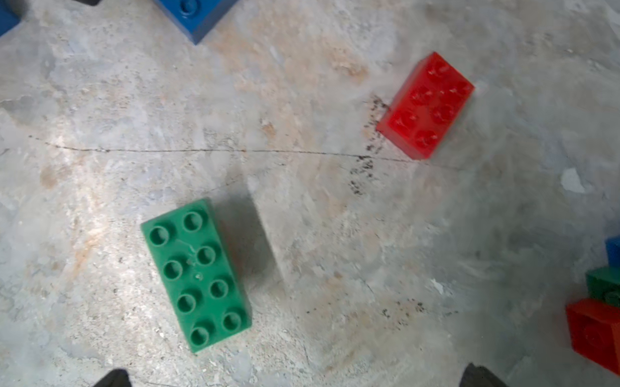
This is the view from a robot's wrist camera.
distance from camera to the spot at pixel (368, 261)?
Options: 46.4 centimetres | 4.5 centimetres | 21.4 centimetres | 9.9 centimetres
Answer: 21.4 centimetres
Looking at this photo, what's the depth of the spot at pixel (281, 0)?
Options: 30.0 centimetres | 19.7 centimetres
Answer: 19.7 centimetres
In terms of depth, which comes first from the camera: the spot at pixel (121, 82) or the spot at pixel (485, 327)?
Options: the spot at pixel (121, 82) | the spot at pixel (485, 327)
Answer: the spot at pixel (121, 82)
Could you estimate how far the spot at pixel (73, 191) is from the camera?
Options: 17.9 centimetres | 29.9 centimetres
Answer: 17.9 centimetres
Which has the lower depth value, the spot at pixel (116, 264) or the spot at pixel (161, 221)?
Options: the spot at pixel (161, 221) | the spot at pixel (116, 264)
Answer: the spot at pixel (161, 221)
